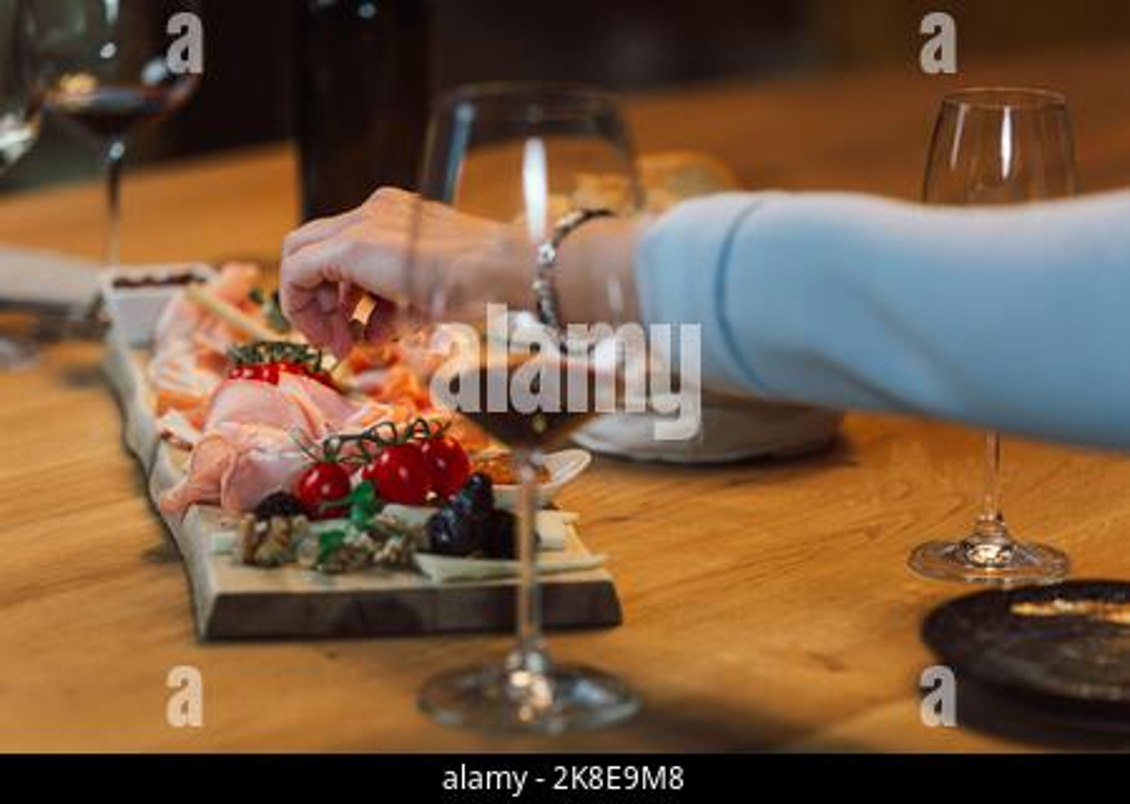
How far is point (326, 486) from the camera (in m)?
1.217
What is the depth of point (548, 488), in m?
1.262
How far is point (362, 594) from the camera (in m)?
1.171
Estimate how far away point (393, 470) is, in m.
1.216
